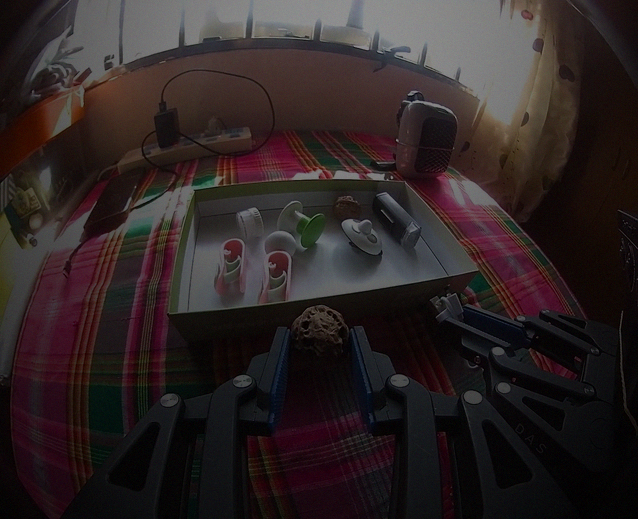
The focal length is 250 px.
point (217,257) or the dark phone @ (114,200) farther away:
the dark phone @ (114,200)
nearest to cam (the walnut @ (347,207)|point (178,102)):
the walnut @ (347,207)
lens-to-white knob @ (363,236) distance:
212 millimeters
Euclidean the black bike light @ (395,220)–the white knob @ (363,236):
49 millimeters
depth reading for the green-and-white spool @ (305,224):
209 millimeters
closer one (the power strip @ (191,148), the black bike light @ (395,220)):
the black bike light
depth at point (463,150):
638 millimeters
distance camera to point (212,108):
391 millimeters
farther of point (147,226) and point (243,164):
point (243,164)
